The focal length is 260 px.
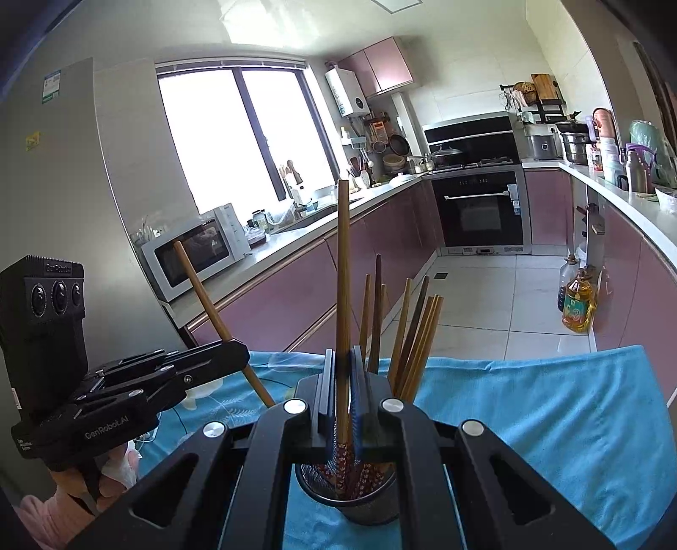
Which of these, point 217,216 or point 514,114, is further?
point 514,114

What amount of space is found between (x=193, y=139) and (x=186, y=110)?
9.38 inches

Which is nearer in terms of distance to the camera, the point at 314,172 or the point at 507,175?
the point at 507,175

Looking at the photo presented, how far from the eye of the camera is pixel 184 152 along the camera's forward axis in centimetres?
119.6

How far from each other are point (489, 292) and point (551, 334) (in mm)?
616

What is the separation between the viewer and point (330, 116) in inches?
78.51

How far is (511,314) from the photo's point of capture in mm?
1352

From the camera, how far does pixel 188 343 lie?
725mm

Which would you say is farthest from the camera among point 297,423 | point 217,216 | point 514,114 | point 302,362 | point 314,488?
point 514,114

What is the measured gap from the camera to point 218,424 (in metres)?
0.066

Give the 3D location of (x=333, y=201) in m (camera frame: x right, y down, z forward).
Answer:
(-0.049, -0.733, 2.001)

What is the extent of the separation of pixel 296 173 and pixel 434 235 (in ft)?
4.828

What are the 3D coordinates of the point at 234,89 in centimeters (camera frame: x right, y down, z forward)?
(-79.1, -153.1, 138.7)

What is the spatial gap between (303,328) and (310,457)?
1.057 metres

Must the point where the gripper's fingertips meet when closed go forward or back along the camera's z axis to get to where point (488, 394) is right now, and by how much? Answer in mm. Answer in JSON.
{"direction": "forward", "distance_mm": 136}

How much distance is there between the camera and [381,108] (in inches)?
90.64

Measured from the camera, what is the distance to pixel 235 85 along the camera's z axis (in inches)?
54.44

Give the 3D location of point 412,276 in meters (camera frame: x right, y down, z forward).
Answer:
(0.559, -0.129, 1.948)

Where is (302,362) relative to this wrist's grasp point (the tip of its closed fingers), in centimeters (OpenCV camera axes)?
(-6.6, 8.5, 30.8)

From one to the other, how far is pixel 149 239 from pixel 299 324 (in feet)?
2.584

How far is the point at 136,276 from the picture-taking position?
1.704 ft

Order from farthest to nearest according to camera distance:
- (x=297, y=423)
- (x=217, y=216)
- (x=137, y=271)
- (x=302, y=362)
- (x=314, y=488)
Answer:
(x=217, y=216) → (x=137, y=271) → (x=302, y=362) → (x=314, y=488) → (x=297, y=423)

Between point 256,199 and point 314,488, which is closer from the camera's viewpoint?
point 314,488

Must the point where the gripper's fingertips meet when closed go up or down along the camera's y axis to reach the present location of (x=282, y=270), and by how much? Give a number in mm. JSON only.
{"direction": "up", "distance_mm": 125}

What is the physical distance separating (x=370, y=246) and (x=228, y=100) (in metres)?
1.506

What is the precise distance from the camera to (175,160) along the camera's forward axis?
1.081 m

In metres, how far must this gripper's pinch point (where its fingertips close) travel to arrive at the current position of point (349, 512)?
0.176
